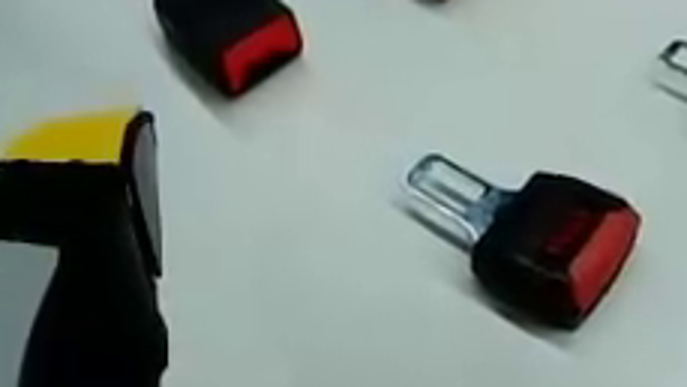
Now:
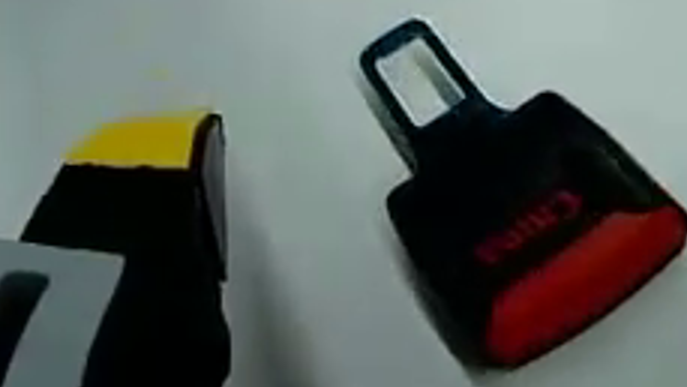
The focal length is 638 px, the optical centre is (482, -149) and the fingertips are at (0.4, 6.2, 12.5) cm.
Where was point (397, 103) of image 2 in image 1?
[439, 204]
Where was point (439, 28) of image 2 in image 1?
[448, 155]
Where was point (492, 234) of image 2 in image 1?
[551, 237]
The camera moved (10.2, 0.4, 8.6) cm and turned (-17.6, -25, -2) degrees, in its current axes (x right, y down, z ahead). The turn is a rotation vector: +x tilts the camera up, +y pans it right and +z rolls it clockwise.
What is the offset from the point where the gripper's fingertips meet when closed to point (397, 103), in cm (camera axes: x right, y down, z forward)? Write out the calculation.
Match in image 1: (439, 204)
Lens distortion: significant, but it mostly cancels in the depth
Without the rotation = (439, 204) rotated by (17.6, 25, 2) degrees = (711, -7)
Shift in x = 711 - 397 = 314 px
Pixels from centre = 711 - 482 = 229 px
Depth = (focal length · move right - pixels from centre · move ahead) / shift = (638 · 10.2 - 229 · 8.6) / 314 = (6507.6 - 1969.4) / 314 = 4538.2 / 314 = 14.5 cm
Right of the camera ≈ -2.1 cm
Down from the camera ≈ 6.1 cm
From the fingertips = (right, down, depth) - fingertips = (-2.1, 6.1, 14.5) - (0.4, 6.2, 12.5) = (-2.5, -0.1, 2.0) cm
Between the fingers? no
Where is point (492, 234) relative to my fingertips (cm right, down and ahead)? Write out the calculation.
Match in image 1: (551, 237)
Lens distortion: significant, but it mostly cancels in the depth
Without the rotation = (551, 237) rotated by (17.6, 25, 2) degrees = (826, 44)
Shift in x = 826 - 492 = 334 px
Pixels from centre = 826 - 482 = 344 px
Depth = (focal length · move right - pixels from centre · move ahead) / shift = (638 · 10.2 - 344 · 8.6) / 334 = (6507.6 - 2958.4) / 334 = 3549.2 / 334 = 10.6 cm
Right of the camera ≈ 0.2 cm
Down from the camera ≈ 7.3 cm
From the fingertips = (right, down, depth) - fingertips = (0.2, 7.3, 10.6) - (0.4, 6.2, 12.5) = (-0.2, 1.1, -1.9) cm
Between the fingers? maybe
